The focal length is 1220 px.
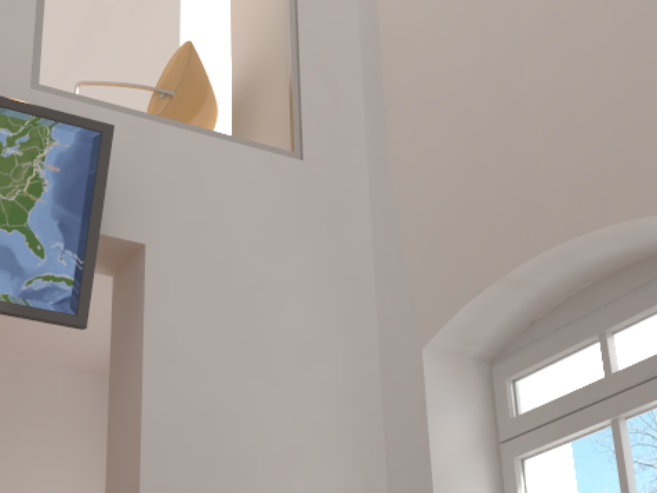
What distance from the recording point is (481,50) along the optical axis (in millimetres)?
5210

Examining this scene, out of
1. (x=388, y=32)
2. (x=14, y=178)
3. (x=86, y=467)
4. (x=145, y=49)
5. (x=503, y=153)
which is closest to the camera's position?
(x=14, y=178)

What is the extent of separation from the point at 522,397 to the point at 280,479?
44.8 inches

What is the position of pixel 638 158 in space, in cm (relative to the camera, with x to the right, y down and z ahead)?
(103, -29, 428)

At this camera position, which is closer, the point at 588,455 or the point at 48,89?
the point at 48,89

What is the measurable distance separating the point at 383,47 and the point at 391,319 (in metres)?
1.38

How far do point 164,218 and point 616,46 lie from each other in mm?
1872

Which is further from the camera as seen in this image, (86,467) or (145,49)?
(86,467)

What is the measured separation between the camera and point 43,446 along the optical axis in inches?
274

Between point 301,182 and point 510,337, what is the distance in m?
1.16

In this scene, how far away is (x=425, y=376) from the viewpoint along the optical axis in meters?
5.07

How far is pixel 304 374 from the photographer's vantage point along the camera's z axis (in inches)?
202

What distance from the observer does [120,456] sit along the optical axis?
4.74 m

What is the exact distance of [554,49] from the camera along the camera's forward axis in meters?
4.80

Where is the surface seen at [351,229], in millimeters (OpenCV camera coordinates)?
(99, -74, 5593)

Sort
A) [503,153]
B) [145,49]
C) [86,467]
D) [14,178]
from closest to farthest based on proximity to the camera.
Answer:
[14,178] < [503,153] < [145,49] < [86,467]

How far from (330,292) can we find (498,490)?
1.10m

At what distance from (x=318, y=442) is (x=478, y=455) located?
647 mm

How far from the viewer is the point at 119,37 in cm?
536

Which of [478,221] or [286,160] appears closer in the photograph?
[478,221]

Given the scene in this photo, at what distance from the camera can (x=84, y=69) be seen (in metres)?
5.19

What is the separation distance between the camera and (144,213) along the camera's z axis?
5027 millimetres

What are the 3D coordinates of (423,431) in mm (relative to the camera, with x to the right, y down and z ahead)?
(378, 747, 4985)
